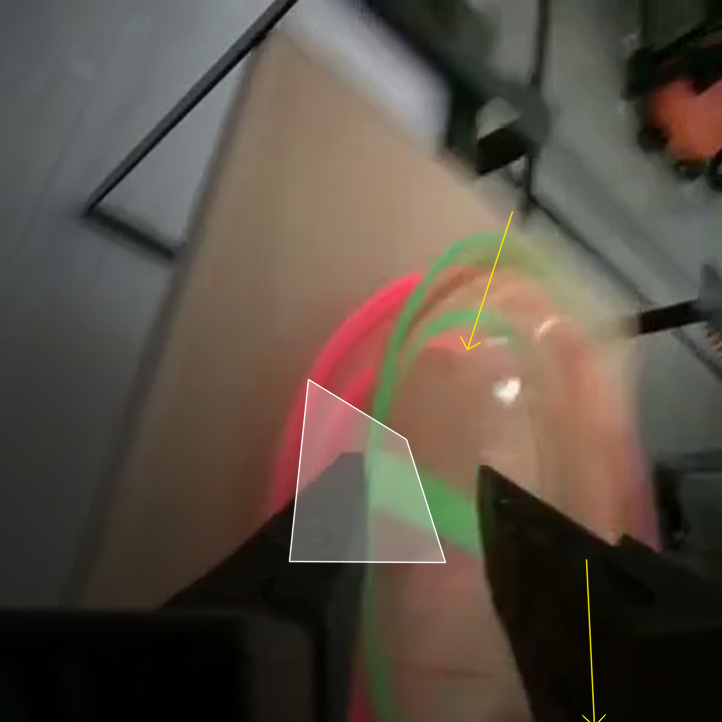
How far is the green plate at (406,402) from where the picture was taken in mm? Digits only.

170

